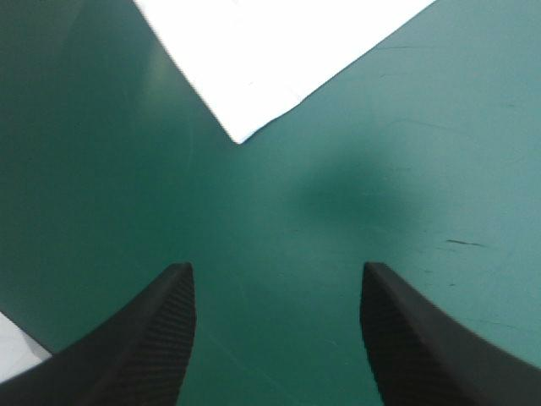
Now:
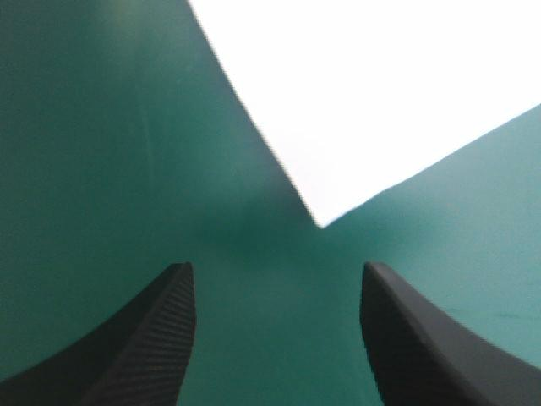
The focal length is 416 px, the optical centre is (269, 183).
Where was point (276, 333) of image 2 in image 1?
[227, 226]
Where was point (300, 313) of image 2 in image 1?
[242, 210]
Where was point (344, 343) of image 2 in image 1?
[272, 229]
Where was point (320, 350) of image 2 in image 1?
[257, 235]
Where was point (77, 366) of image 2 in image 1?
on the gripper
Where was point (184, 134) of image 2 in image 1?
[157, 94]
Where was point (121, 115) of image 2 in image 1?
[117, 85]
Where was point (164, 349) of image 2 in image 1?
on the gripper
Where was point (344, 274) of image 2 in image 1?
[267, 179]
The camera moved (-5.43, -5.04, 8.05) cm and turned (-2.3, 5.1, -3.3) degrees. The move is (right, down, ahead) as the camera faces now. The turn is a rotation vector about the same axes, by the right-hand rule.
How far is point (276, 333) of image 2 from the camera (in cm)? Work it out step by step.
Same point in image 1: (227, 226)
Lens distortion: small
Corrected for the turn = (227, 226) rotated by (2.3, -5.1, 3.3) degrees = (187, 206)
Shift in y = 206 - 333 = -127 px
Pixels from centre = 206 - 183 = 23 px
Depth = (focal length * move down - pixels from centre * move ahead) / shift = (416 * (-5.04) - 23 * 8.05) / (-127) = (-2096.64 - 185.15) / (-127) = -2281.79 / (-127) = 18.0 cm
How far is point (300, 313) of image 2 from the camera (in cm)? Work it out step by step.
Same point in image 1: (242, 210)
Lens distortion: small
Corrected for the turn = (242, 210) rotated by (2.3, -5.1, 3.3) degrees = (204, 191)
Shift in y = 191 - 313 = -122 px
Pixels from centre = 191 - 183 = 8 px
Depth = (focal length * move down - pixels from centre * move ahead) / shift = (416 * (-5.04) - 8 * 8.05) / (-122) = (-2096.64 - 64.4) / (-122) = -2161.04 / (-122) = 17.7 cm
